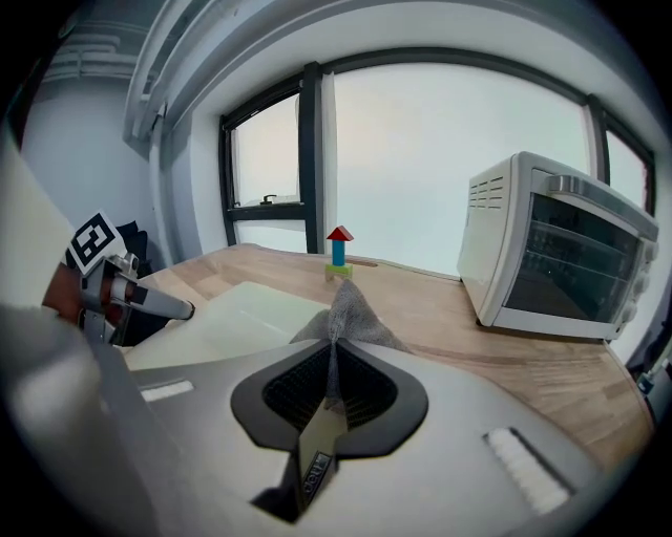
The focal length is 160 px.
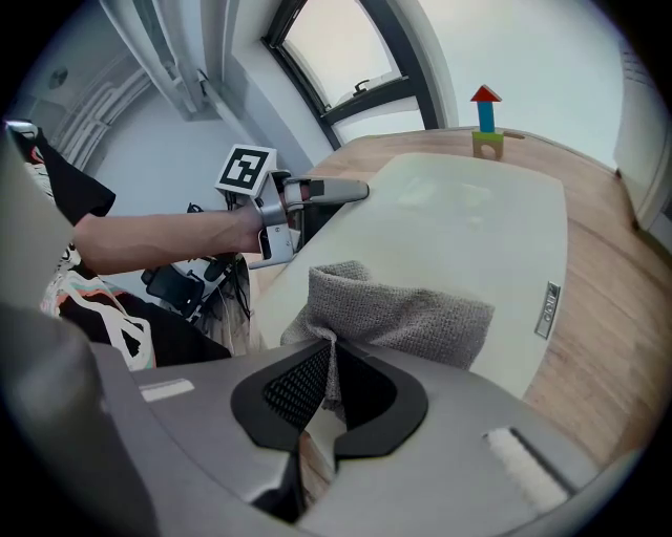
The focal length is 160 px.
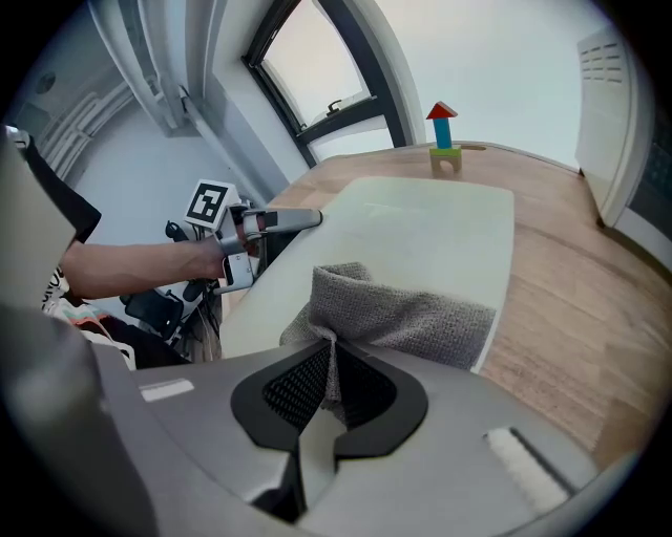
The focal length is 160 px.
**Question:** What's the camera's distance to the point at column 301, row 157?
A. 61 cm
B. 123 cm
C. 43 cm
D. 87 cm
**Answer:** B.

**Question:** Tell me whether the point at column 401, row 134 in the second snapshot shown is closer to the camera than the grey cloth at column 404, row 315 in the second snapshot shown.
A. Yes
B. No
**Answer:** B.

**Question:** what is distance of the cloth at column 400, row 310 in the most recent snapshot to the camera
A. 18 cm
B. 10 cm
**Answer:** B.

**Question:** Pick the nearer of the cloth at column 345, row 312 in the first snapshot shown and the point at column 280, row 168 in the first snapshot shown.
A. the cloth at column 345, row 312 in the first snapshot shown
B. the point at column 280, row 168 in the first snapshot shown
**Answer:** A.

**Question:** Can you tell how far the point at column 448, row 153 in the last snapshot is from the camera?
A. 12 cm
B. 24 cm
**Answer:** B.

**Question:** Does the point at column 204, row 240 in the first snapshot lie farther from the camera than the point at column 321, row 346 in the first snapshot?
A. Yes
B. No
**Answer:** A.

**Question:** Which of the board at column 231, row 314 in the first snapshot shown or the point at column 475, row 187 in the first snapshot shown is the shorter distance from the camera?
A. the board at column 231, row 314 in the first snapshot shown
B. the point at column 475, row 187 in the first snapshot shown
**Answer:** A.

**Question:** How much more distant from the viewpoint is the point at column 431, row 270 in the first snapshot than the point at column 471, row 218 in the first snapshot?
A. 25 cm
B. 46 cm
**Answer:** B.

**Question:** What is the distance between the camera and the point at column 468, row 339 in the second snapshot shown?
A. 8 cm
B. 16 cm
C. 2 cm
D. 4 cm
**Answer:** A.

